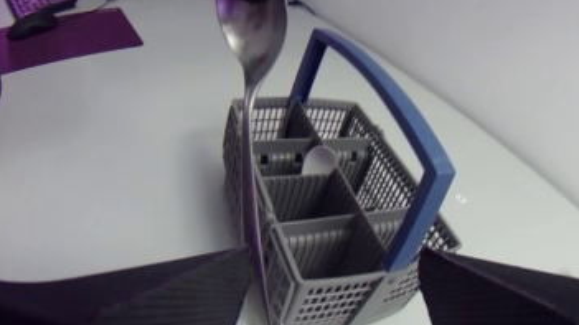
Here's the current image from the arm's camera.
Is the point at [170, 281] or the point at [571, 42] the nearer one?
the point at [170, 281]
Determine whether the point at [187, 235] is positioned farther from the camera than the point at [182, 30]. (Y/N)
N
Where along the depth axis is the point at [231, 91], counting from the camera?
24.4 inches
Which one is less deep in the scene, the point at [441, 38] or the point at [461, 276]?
the point at [461, 276]
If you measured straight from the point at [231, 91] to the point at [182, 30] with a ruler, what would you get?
10.7 inches
